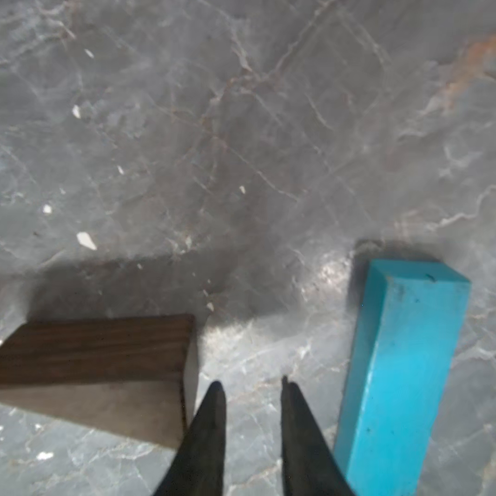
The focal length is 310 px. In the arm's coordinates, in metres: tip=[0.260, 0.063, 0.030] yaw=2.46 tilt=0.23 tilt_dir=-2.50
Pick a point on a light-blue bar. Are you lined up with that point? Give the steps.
Light-blue bar: pixel (403, 373)
Going straight down, the gripper lands at: (257, 345)
Offset right in the image ≈ 0.050 m
Offset up in the image ≈ -0.002 m
Image right, in the arm's axes = (cos(yaw), sin(yaw)) = (cos(2.46), sin(2.46)) = (-0.777, 0.630)
Image up, in the arm's axes = (-sin(yaw), cos(yaw)) = (-0.630, -0.777)
Move = offset right · image right + offset up · image up = 0.050 · (-0.777, 0.630) + (-0.002) · (-0.630, -0.777) = (-0.038, 0.033) m
New position = tip + move = (0.260, 0.063) + (-0.038, 0.033) = (0.222, 0.096) m
Length of the move = √((-0.038)² + 0.033²) = 0.050 m
Lined up (within 0.02 m)? 0.050 ≥ 0.02, so no
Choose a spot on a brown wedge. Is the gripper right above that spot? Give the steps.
Brown wedge: pixel (89, 364)
Going straight down, the gripper lands at: (257, 345)
Offset right in the image ≈ -0.050 m
Offset up in the image ≈ 0.012 m (measured parallel to the ground, though from here the point appears below the landing spot)
Image right, in the arm's axes = (cos(yaw), sin(yaw)) = (cos(2.46), sin(2.46)) = (-0.777, 0.630)
Image up, in the arm's axes = (-sin(yaw), cos(yaw)) = (-0.630, -0.777)
Move = offset right · image right + offset up · image up = -0.050 · (-0.777, 0.630) + 0.012 · (-0.630, -0.777) = (0.031, -0.041) m
New position = tip + move = (0.260, 0.063) + (0.031, -0.041) = (0.291, 0.022) m
Length of the move = √(0.031² + (-0.041)²) = 0.051 m
Lined up (within 0.02 m)? 0.051 ≥ 0.02, so no
